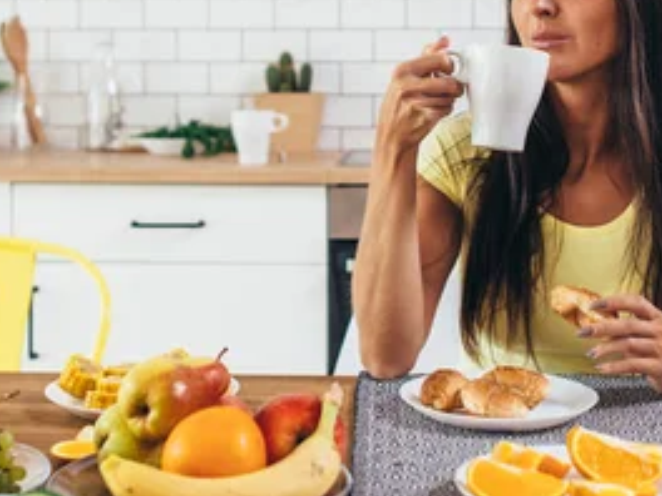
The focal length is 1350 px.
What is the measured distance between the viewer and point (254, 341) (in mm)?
3181

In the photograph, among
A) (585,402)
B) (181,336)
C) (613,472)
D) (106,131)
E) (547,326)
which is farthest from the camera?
(106,131)

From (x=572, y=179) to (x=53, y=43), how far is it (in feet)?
7.31

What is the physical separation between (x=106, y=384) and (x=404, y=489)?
1.34 feet

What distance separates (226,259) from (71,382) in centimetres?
165

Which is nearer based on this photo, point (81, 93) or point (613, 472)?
point (613, 472)

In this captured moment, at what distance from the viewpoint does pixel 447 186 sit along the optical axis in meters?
2.00

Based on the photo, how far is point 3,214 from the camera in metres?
3.23

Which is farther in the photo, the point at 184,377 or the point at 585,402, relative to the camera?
the point at 585,402

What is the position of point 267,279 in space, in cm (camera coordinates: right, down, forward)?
(-15, 7, 315)

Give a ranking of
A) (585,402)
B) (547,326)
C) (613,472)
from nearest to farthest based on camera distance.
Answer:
(613,472) → (585,402) → (547,326)

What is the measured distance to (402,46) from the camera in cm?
374

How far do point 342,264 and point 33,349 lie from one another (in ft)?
2.45

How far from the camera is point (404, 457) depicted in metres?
1.30

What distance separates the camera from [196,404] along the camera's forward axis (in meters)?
1.15

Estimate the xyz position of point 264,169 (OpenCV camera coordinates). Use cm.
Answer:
(-15, -18, 314)

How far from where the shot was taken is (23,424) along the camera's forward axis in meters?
1.48

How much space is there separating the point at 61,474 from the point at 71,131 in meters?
2.78

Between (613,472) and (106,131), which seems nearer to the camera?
(613,472)

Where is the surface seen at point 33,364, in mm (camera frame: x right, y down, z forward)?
(-691, 270, 3221)

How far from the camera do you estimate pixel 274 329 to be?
10.4 ft

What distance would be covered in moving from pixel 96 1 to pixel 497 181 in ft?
7.12

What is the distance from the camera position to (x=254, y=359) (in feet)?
10.4
